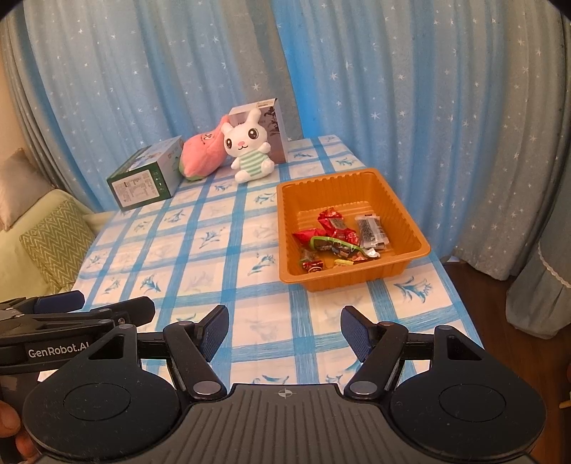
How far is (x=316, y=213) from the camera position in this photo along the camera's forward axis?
1.846ft

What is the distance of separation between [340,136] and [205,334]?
966 mm

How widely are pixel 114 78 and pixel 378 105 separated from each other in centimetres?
109.5

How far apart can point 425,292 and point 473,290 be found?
111.0 cm

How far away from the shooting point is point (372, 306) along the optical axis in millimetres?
369

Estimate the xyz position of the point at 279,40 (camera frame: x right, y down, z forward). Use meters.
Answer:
(-0.018, -0.687, 0.693)

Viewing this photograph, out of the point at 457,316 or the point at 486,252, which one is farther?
the point at 486,252

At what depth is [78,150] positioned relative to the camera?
1115 mm

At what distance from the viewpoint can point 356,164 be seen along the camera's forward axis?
2.259 ft

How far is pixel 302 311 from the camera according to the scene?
1.278 ft

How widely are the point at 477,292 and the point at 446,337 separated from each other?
143.2 centimetres

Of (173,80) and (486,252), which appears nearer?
(173,80)

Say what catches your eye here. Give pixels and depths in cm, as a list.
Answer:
- green zigzag cushion (57, 235): 102.7 cm
- orange tray (410, 228): 38.3 cm
- dark bar (371, 230): 45.3 cm
- snacks (339, 234): 46.0 cm

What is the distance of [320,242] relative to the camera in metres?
0.444

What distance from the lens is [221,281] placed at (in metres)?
0.470

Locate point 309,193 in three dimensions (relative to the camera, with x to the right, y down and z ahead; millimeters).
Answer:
(54, -114, 556)

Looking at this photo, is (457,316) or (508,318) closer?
(457,316)

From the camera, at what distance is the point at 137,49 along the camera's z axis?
0.730 meters
